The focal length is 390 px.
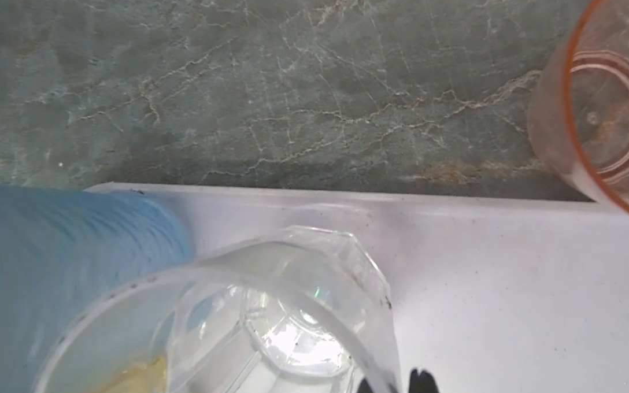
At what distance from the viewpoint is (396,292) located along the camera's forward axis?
18.5 cm

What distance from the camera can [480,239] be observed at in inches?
6.74

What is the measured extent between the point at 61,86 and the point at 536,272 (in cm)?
25.5

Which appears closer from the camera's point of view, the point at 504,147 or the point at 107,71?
the point at 504,147

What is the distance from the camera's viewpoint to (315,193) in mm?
191

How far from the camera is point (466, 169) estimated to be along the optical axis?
6.82 inches

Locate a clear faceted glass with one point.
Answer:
(224,368)

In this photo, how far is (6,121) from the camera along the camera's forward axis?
0.796 ft

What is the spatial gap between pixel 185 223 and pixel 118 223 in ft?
0.14

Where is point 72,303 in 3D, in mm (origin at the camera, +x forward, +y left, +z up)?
(139, 71, -30)

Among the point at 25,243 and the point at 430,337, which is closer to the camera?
the point at 25,243

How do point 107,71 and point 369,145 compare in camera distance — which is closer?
point 369,145

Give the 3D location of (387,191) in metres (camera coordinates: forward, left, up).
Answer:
(0.185, -0.036, 0.003)

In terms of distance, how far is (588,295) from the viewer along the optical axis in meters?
0.16

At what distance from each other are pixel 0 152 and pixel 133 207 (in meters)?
0.11

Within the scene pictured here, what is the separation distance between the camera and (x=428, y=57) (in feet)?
0.57

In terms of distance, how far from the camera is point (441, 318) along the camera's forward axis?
17.9cm

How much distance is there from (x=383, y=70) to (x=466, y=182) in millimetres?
64
